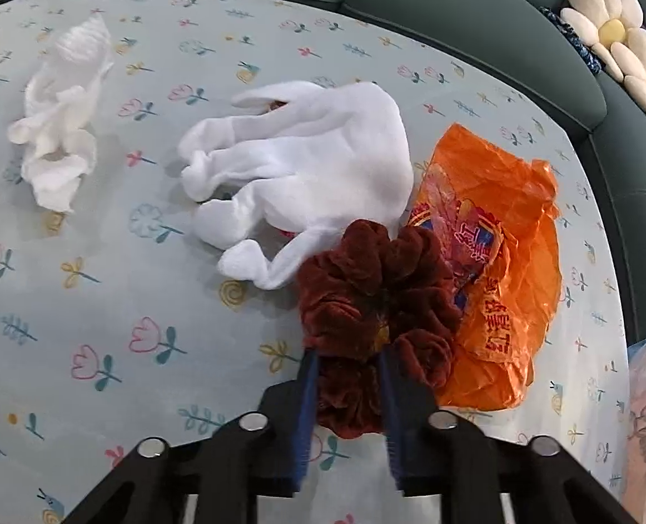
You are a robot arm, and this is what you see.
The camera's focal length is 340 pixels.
The surface at column 431, row 254 — depth? In cm, please.
Answer: Close to 13.6 centimetres.
the depth at the surface at column 247, row 213? In cm, please.
Answer: Estimated at 13.5 centimetres.
Nearer to camera: the surface at column 425, row 16, or the surface at column 198, row 427?
Answer: The surface at column 198, row 427 is nearer the lens.
Need depth of the surface at column 433, row 347 from the camera. In cm, please.
Answer: I'd estimate 12.0 centimetres.
the depth at the surface at column 210, row 205? In cm, please.
Answer: Estimated at 13.5 centimetres.
